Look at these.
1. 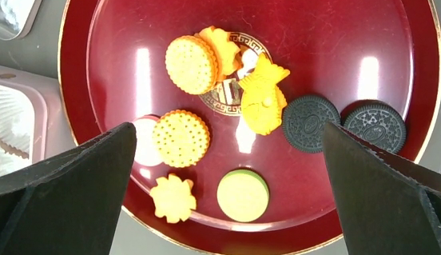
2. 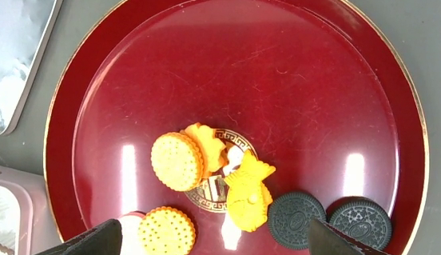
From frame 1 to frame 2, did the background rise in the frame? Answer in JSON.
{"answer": "no"}
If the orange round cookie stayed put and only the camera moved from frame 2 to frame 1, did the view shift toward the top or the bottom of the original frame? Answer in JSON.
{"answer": "the bottom"}
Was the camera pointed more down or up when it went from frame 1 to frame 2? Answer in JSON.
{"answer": "up"}
